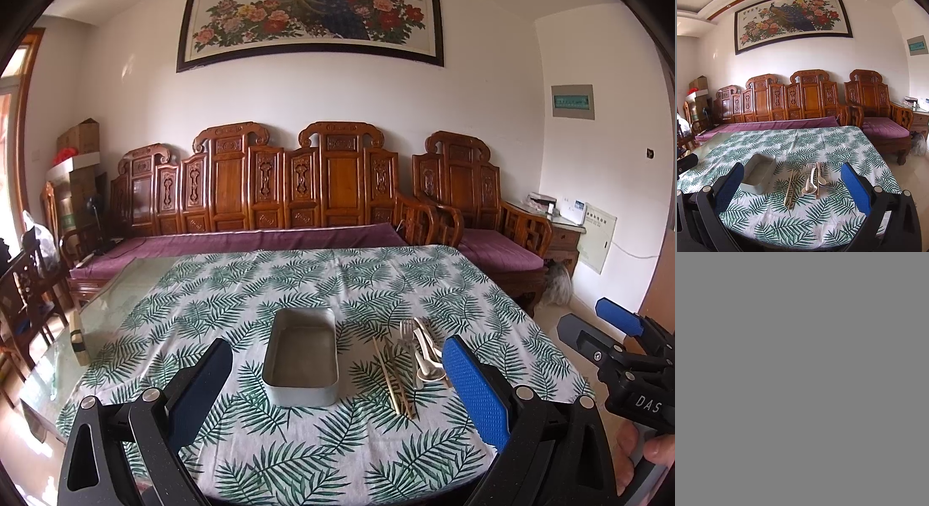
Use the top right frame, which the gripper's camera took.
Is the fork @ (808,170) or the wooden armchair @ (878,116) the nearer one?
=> The fork, it seems.
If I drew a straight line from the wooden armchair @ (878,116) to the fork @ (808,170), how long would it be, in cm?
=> They're about 142.5 centimetres apart.
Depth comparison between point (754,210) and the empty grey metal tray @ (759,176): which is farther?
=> The empty grey metal tray @ (759,176) is the farther one.
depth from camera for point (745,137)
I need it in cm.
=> Roughly 88.3 centimetres.
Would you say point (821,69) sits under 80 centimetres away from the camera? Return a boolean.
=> false
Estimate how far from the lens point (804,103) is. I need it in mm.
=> 1551 millimetres from the camera.
